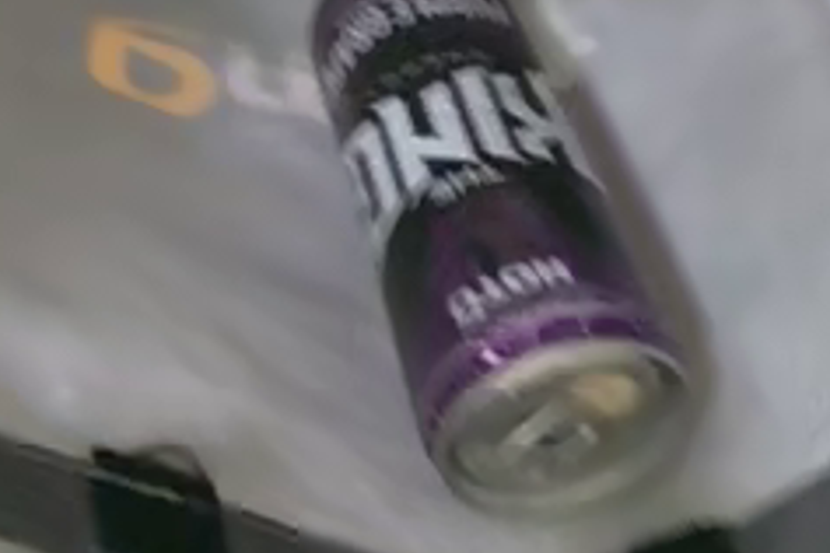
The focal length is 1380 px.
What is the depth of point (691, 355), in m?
0.31
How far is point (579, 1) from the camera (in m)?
0.38
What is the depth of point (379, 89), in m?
0.33
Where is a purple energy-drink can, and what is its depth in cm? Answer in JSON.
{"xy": [548, 383], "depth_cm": 27.2}
